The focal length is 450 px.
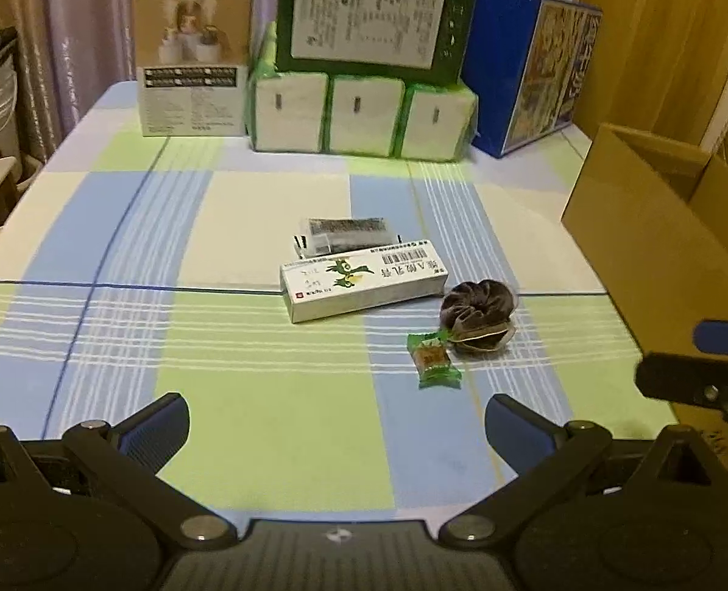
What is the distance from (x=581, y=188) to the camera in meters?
0.44

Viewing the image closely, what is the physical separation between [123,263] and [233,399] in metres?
0.17

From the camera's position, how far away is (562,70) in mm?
561

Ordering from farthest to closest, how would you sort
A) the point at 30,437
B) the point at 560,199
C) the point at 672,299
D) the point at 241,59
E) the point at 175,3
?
the point at 560,199
the point at 241,59
the point at 175,3
the point at 672,299
the point at 30,437

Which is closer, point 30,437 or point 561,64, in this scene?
point 30,437

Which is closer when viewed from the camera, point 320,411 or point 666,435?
point 666,435

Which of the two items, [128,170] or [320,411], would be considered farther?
[128,170]

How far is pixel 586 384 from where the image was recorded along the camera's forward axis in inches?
13.07

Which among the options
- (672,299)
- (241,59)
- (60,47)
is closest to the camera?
(672,299)

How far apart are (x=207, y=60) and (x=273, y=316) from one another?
1.021 ft

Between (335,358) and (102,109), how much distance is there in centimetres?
51.5

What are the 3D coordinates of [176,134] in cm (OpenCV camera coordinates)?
(-22.6, -19.6, 49.6)

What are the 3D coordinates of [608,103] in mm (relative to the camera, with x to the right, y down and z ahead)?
(488, -375, 750)

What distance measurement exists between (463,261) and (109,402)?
1.040ft

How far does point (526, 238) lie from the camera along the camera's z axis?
45.6cm

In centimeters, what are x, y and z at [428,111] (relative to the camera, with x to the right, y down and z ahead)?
(7.5, -20.8, 48.4)

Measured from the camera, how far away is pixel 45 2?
3.140 feet

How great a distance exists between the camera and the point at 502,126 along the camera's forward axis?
1.768 feet

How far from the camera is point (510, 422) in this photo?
0.396 ft

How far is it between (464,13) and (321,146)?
22.3cm

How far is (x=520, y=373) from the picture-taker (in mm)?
332

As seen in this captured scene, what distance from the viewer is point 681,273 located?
1.018 ft

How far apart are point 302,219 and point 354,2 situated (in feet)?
0.76
